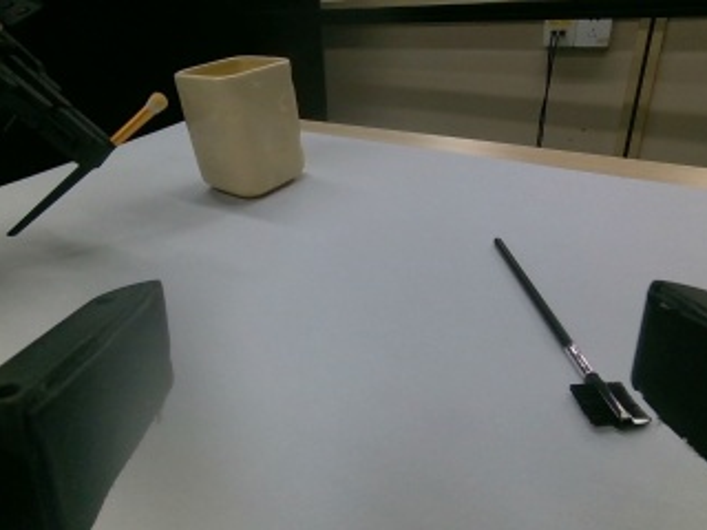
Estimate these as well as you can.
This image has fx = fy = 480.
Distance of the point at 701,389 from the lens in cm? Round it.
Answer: 7 centimetres.
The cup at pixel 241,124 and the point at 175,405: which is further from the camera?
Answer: The cup at pixel 241,124 is farther.
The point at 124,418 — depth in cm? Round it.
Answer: Around 7 centimetres.
